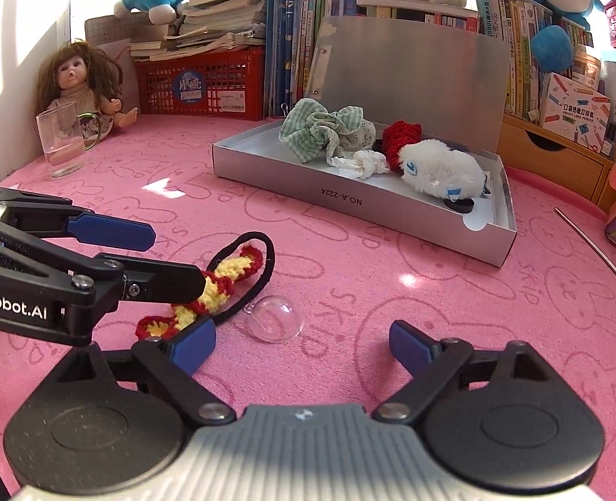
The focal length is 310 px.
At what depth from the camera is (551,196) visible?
35.5 centimetres

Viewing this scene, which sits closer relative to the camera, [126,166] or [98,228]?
[98,228]

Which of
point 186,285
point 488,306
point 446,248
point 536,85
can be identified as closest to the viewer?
point 186,285

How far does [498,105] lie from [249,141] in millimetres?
349

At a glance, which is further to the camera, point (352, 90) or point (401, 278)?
point (352, 90)

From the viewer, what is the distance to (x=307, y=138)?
1.144ft

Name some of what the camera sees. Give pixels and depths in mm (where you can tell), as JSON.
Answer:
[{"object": "doll", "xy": [80, 88], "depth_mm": 413}, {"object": "glass", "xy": [60, 139]}, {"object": "clear dome", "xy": [273, 318]}]

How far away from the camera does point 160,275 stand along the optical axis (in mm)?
118

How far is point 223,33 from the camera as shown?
43.7 cm

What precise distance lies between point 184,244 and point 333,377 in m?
0.148

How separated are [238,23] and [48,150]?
381 millimetres

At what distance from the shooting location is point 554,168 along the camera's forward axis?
1.151ft

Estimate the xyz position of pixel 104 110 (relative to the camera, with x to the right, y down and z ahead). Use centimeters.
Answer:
(-39.5, -27.2, 45.8)

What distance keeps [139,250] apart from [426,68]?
0.442m

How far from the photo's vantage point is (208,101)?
0.560 metres

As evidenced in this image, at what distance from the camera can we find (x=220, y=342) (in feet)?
0.509

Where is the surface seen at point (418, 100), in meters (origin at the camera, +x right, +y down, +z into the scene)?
(0.165, -0.223, 0.399)
